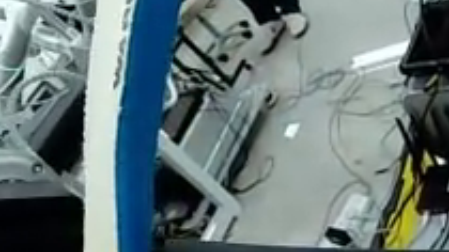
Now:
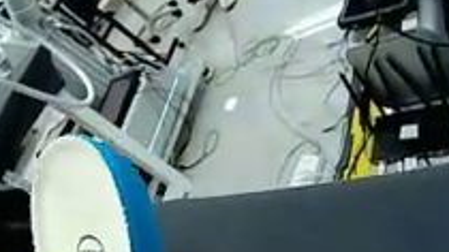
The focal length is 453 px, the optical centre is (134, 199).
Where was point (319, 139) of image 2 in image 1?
[370, 180]
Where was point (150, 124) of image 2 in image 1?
[208, 144]
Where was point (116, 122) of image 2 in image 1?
[175, 139]
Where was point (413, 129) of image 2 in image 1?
out of view
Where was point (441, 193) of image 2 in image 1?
out of view
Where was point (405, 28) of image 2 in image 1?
out of view
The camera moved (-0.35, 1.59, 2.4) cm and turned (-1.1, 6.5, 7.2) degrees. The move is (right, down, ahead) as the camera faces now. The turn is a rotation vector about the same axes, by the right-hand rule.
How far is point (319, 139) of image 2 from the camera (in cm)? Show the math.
Same point in image 1: (370, 180)
Lens distortion: too large to triangulate
Depth ≈ 129.0 cm
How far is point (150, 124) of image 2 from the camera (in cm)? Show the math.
Same point in image 1: (208, 144)
Lens distortion: small
With the camera's turn undone = (208, 144) rotated by (1.1, -6.5, -7.2) degrees = (148, 130)
Parallax in y = 130 - 124 = 6 px, too small to triangulate
Depth ≈ 175.9 cm
